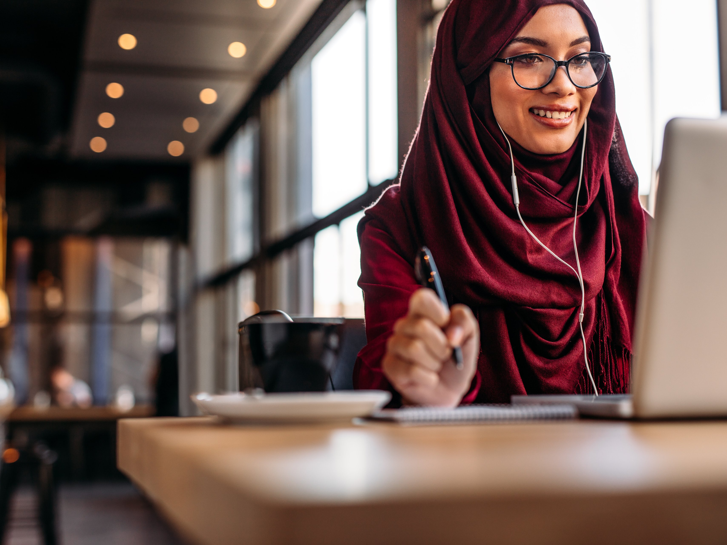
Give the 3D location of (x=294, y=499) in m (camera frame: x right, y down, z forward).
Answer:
(-0.03, 0.09, 0.29)

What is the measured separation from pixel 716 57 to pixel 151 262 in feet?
30.6

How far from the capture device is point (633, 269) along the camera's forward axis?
1.82 metres

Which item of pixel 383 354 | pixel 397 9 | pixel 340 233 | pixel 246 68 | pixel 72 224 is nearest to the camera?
pixel 383 354

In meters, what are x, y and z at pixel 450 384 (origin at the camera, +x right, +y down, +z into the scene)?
(0.11, 0.14, 0.93)

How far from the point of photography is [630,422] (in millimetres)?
728

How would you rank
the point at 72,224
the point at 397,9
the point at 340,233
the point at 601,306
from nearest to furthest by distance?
1. the point at 601,306
2. the point at 397,9
3. the point at 340,233
4. the point at 72,224

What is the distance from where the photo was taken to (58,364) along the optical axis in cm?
1005

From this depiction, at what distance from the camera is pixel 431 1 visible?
8.31 feet

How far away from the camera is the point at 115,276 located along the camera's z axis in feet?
34.2

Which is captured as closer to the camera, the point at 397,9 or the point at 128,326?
the point at 397,9

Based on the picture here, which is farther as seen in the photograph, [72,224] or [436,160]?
[72,224]

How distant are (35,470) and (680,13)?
16.8ft

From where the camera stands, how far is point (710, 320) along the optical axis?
700 mm

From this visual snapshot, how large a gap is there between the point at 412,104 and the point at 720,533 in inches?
78.0

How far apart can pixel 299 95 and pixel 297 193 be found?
803 millimetres

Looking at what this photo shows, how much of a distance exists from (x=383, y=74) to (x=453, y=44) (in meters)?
2.48

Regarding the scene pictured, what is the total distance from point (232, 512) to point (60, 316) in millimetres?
10679

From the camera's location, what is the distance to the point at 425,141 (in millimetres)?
1867

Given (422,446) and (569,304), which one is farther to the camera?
(569,304)

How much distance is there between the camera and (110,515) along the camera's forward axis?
6.69m

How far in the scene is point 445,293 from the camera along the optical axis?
1.71 metres

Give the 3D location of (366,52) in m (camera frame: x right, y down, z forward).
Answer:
(0.02, -1.31, 4.43)
